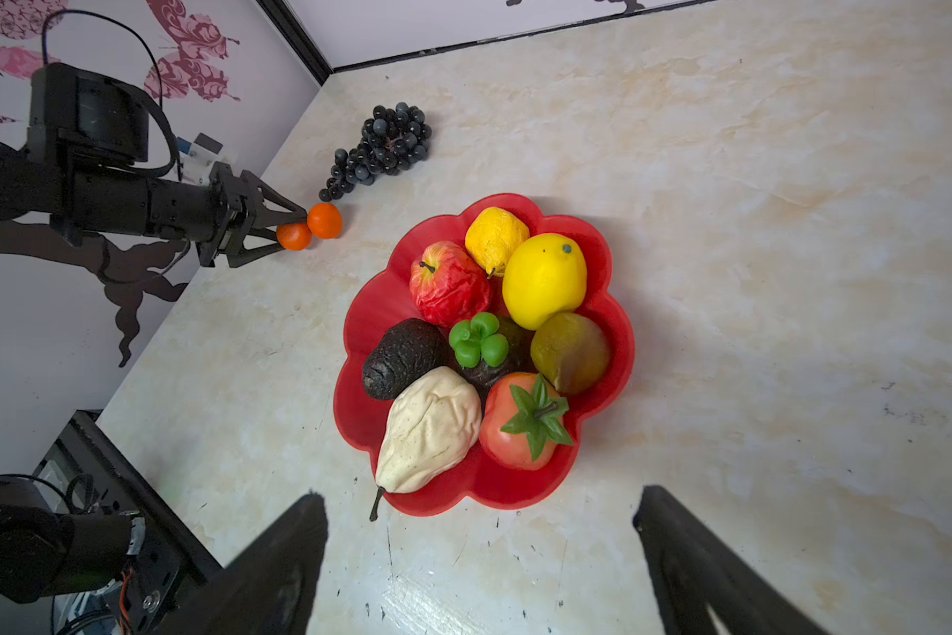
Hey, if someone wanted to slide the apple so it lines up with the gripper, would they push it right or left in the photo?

right

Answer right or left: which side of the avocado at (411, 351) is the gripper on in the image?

right

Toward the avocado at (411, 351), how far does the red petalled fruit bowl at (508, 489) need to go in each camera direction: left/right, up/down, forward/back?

left: 7.4 centimeters, up: 7.7 centimeters, forward: 5.8 centimeters

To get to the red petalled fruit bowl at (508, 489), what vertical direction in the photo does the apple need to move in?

down

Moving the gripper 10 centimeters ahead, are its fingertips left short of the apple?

yep

